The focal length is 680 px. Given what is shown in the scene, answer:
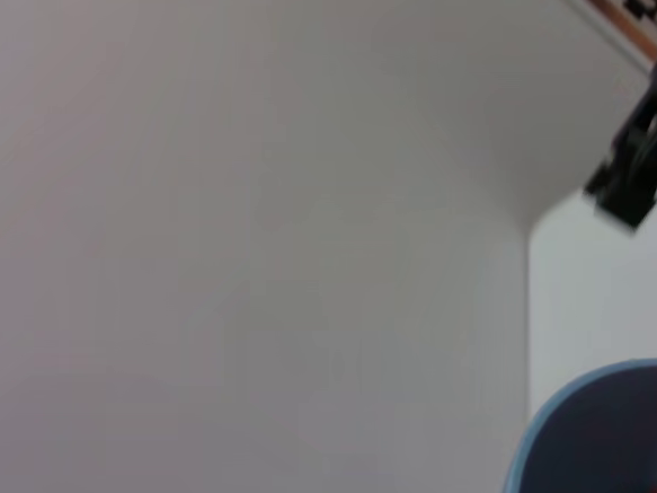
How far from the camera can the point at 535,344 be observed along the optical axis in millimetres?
621

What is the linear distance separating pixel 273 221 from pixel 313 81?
193 mm

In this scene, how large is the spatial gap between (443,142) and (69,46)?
0.380 metres

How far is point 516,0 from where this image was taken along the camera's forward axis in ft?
3.559

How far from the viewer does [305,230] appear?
53.2 cm

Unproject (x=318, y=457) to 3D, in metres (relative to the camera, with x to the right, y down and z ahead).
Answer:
(-0.006, 0.131, 0.427)

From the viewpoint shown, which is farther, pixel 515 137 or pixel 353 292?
pixel 515 137

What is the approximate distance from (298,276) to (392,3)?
0.466 m

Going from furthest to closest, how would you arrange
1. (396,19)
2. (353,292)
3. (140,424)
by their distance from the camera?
(396,19) → (353,292) → (140,424)

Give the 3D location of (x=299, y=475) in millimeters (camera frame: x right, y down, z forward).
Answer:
(-18, 137, 413)

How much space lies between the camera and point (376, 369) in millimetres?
495

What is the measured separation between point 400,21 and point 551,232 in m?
0.310

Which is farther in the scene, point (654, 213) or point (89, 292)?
point (654, 213)

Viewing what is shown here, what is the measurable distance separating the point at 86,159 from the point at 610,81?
93.4cm

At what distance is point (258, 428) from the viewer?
16.32 inches

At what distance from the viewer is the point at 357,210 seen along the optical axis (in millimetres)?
581

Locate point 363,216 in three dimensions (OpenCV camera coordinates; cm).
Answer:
(3.0, -2.6, 58.1)

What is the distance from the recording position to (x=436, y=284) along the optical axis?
1.924 feet

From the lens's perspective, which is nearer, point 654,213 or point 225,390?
point 225,390

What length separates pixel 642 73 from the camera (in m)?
1.250

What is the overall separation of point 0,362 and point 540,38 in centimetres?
93.3

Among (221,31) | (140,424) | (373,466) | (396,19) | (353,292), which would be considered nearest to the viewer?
(140,424)

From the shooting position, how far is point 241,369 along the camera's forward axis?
430 mm
